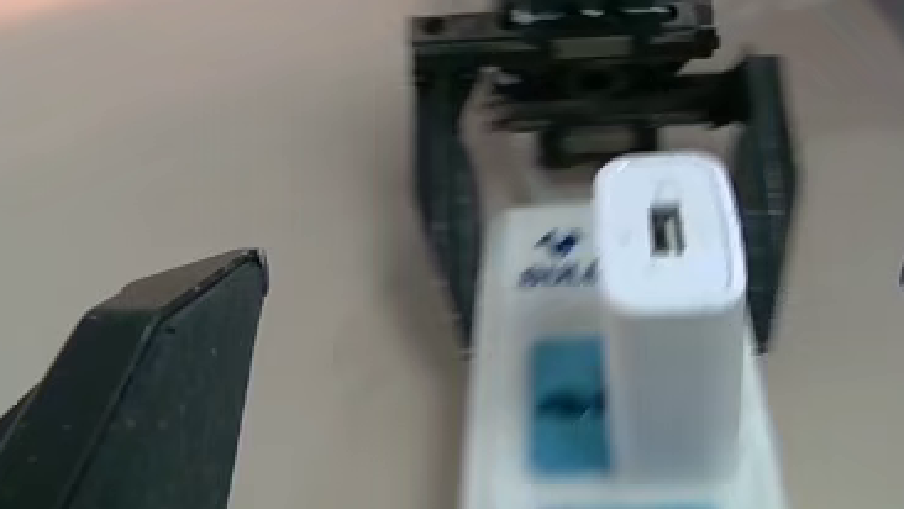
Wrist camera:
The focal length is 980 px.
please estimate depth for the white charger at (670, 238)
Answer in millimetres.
around 163 mm
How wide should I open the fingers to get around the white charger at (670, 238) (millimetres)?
around 22 mm
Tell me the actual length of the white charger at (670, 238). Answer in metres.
around 0.060 m
